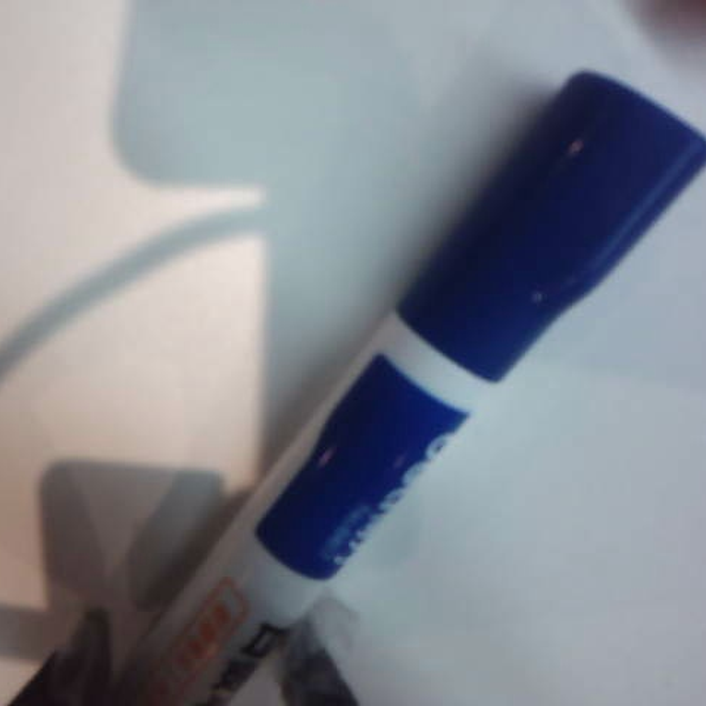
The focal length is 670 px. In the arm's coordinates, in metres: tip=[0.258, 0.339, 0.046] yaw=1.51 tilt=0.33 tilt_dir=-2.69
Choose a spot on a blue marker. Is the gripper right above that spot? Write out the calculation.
Blue marker: at (605, 158)
Spot straight below the gripper: (200, 611)
Gap right in the image ≈ 0.043 m
Gap up in the image ≈ 0.063 m
Image right, in the arm's axes = (cos(yaw), sin(yaw)) = (cos(1.51), sin(1.51)) = (0.061, 0.998)
Image up, in the arm's axes = (-sin(yaw), cos(yaw)) = (-0.998, 0.061)
Move = gap right · image right + gap up · image up = 0.043 · (0.061, 0.998) + 0.063 · (-0.998, 0.061) = (-0.060, 0.047) m
New position = tip + move = (0.258, 0.339) + (-0.060, 0.047) = (0.198, 0.386) m
Length of the move = √((-0.060)² + 0.047²) = 0.076 m
Lined up (within 0.02 m)? 0.076 ≥ 0.02, so no
